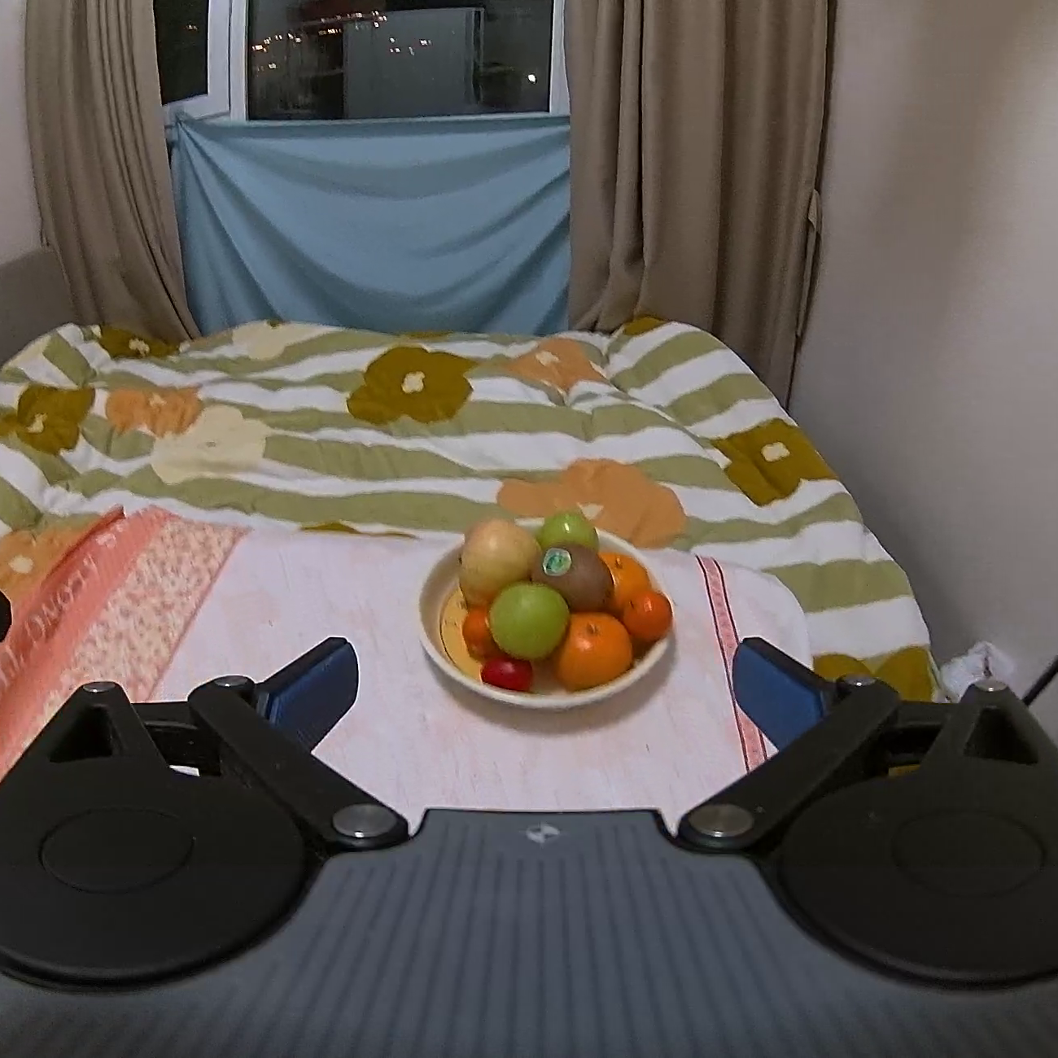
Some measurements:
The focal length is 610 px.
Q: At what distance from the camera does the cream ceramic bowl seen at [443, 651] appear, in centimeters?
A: The depth is 43.9 centimeters.
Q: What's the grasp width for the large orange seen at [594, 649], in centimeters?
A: It's about 5.4 centimeters across.
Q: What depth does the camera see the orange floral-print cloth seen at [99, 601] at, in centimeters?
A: Maybe 46.4 centimeters.
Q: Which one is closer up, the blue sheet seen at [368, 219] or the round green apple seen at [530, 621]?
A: It's the round green apple.
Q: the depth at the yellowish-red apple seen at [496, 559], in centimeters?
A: Its depth is about 45.7 centimeters.
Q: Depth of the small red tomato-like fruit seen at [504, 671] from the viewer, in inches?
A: It's about 16.3 inches away.
